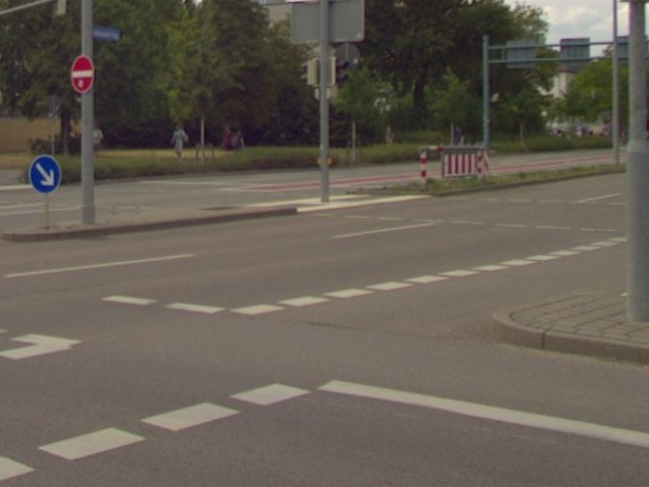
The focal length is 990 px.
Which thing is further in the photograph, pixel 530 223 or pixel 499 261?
pixel 530 223

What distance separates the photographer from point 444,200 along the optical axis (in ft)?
78.2

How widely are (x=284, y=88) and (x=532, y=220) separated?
6051 cm

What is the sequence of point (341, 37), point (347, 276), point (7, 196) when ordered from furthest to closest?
point (7, 196), point (341, 37), point (347, 276)

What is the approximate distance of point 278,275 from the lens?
10.9m

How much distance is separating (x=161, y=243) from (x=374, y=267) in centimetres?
388

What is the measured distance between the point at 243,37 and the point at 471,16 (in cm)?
2459

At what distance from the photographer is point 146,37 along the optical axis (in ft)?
153

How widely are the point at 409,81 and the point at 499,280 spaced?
7363 centimetres

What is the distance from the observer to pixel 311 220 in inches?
719

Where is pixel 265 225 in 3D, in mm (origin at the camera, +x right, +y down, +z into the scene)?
(-1024, -288, 17397)

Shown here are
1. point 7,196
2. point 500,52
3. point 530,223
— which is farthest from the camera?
point 500,52

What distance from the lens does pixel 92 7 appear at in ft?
158

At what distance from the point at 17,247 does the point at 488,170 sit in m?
17.6

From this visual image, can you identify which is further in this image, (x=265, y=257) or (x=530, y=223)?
(x=530, y=223)

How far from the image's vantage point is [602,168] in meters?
37.1

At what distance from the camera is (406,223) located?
57.8 ft

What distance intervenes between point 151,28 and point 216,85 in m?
8.79

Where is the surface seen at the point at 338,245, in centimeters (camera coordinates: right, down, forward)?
(16, 2, 1408)

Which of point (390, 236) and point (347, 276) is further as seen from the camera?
point (390, 236)

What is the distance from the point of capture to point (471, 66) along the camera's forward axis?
8238 cm

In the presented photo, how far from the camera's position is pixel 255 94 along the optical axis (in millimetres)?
63081

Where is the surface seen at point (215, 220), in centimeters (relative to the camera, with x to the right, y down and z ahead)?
(-188, -35, 1757)
